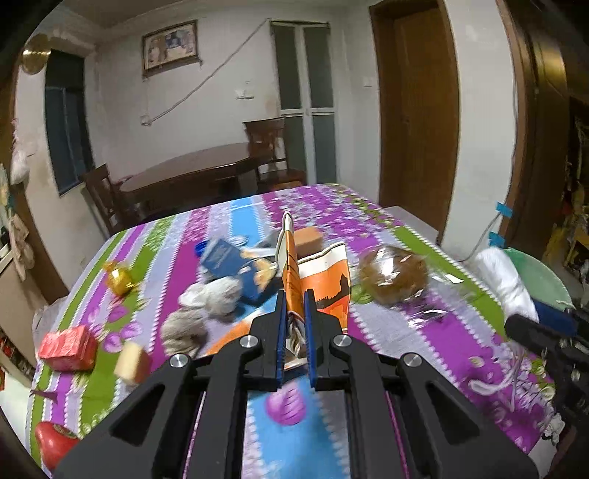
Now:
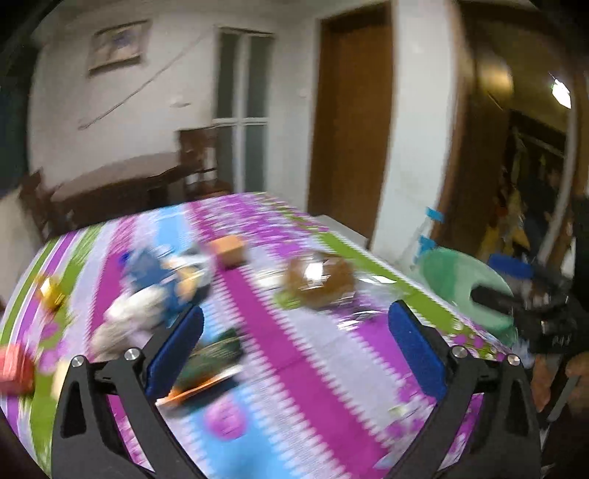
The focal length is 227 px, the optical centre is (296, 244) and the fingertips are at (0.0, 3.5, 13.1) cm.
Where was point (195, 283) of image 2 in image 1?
[274, 273]
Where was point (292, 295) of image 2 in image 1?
[364, 290]
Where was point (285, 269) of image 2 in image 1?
[359, 264]
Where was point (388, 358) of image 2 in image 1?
[448, 359]
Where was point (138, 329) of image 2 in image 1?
[211, 316]
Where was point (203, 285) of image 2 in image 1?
[279, 275]
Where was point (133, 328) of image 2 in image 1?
[206, 315]
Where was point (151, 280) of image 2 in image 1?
[229, 270]
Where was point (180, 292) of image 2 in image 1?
[258, 282]
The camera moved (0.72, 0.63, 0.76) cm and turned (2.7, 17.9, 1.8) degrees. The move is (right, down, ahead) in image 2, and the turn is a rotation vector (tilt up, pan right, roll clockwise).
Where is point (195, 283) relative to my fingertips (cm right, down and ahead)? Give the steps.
Same point in image 1: (274, 273)
Lens distortion: small
Corrected for the turn = (274, 273) rotated by (-2.7, -17.9, -1.8) degrees = (198, 289)
Disparity in y = 289 - 283 = 6 px, too small to triangulate
Depth by eye ≈ 26.0 cm
Right of the camera ≈ -12.6 cm
Down from the camera ≈ 4.9 cm
Offset = (right, down, depth) - fingertips = (-12.6, 4.9, 26.0) - (0.0, 3.5, 13.1) = (-12.6, 1.4, 12.9) cm
Between the fingers? no
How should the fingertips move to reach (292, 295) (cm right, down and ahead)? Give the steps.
Same point in image 1: (364, 290)
Lens distortion: small
Corrected for the turn = (364, 290) rotated by (-2.7, -17.9, -1.8) degrees = (293, 298)
Disparity in y = 298 - 295 = 3 px, too small to triangulate
Depth by eye ≈ 29.0 cm
Right of the camera ≈ -0.5 cm
Down from the camera ≈ 6.7 cm
Offset = (right, down, depth) - fingertips = (-0.5, 6.7, 29.0) - (0.0, 3.5, 13.1) = (-0.5, 3.2, 15.9) cm
Between the fingers? no
